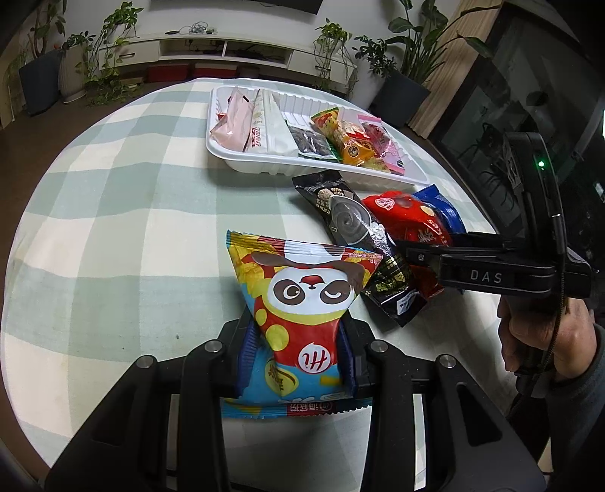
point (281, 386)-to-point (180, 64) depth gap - 44.6 inches
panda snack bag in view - Y
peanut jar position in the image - peanut jar not visible
